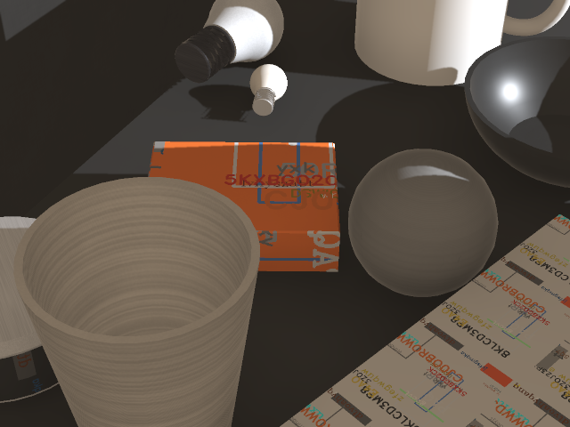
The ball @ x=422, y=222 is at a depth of 413 mm.
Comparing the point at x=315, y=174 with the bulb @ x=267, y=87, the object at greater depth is the bulb @ x=267, y=87.
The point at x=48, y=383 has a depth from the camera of 407 mm.
